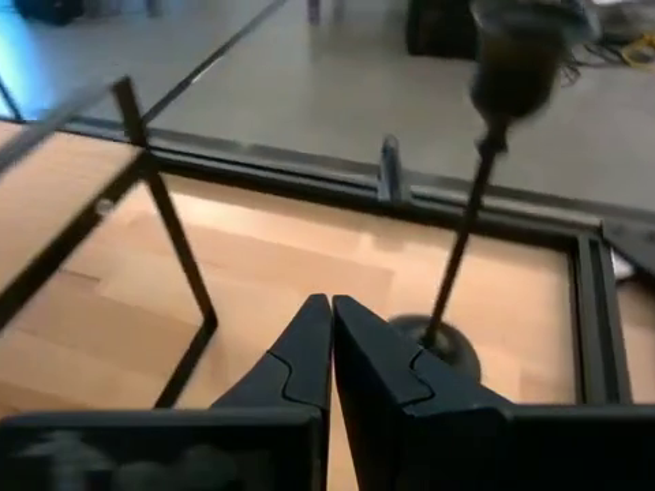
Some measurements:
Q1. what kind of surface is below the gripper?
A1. Light wood, with visible planks.

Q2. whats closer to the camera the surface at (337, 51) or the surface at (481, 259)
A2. The surface at (481, 259)

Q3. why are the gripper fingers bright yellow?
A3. They aren't, they're black.

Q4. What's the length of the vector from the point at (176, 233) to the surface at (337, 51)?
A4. 99.2in

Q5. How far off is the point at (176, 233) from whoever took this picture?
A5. 9.2in

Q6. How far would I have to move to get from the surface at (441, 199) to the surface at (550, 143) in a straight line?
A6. 69.0in

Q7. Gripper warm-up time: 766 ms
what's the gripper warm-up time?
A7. The gripper warm-up time is 766 ms.

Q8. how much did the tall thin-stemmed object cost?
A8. Can't tell from a photo.

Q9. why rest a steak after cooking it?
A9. Resting lets the juices settle back into the meat so fewer run out when you cut it.

